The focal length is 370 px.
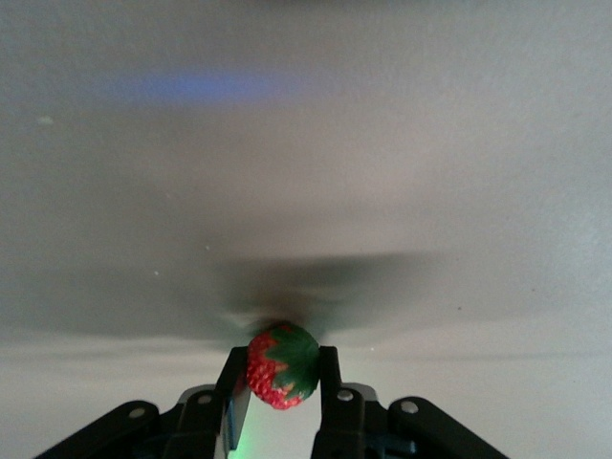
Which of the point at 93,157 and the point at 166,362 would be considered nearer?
the point at 93,157

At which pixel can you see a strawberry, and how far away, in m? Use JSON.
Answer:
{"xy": [281, 364], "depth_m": 0.139}

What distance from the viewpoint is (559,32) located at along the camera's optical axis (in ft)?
0.25

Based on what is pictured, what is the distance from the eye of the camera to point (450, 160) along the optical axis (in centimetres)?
9.8

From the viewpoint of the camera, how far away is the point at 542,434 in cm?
28.8

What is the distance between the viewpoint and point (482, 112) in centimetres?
8.8

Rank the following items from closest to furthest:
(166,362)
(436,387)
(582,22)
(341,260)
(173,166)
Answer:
1. (582,22)
2. (173,166)
3. (341,260)
4. (166,362)
5. (436,387)

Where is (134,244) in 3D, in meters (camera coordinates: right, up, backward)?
(-0.055, -0.004, -0.117)

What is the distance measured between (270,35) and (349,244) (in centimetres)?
6.7

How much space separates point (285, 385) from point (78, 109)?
0.11 m

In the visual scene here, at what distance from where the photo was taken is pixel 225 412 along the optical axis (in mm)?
116

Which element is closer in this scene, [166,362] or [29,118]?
[29,118]

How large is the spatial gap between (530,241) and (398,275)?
0.148 ft

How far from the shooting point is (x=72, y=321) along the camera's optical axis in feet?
0.49

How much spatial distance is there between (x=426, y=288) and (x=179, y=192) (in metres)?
0.10

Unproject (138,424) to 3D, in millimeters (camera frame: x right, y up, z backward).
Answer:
(-48, -54, -103)

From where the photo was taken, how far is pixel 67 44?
0.241ft

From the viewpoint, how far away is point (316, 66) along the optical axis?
7.9 cm
